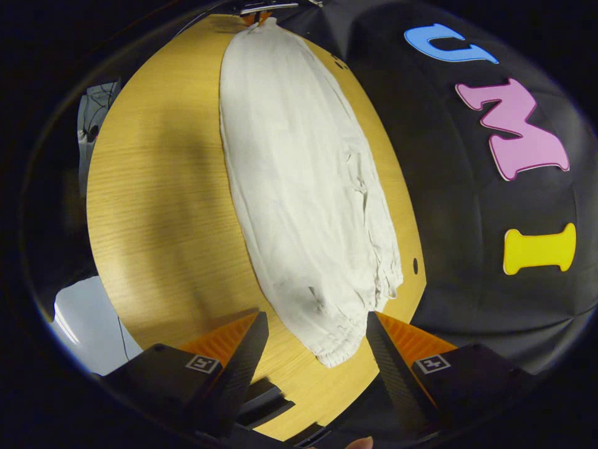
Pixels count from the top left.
- Straight-line distance, the spot at pixel (279, 199) to the spot at pixel (251, 94), in centimetres?
- 14.6cm
- How far does the camera sit from the spot at pixel (279, 199), in centimetres?
- 18.2cm
- Now determine: the spot at pixel (338, 187) or the spot at pixel (266, 208), which is farther from the camera?
- The spot at pixel (338, 187)
- How far from the spot at pixel (414, 270) is the spot at pixel (294, 318), in centimetres?
- 46.6cm
- How far off is the spot at pixel (414, 270) from whoever took this picture, in centimetres?
- 48.6cm
- Estimate the distance that separates the spot at pixel (338, 187) and the spot at pixel (222, 303). I need it in centimetres.
- 20.8cm
- distance from camera to the spot at pixel (294, 318), in centimetres?
- 16.4cm
- Estimate how far from the lens the spot at pixel (222, 303) is. I need it in centimetres.
- 12.7cm
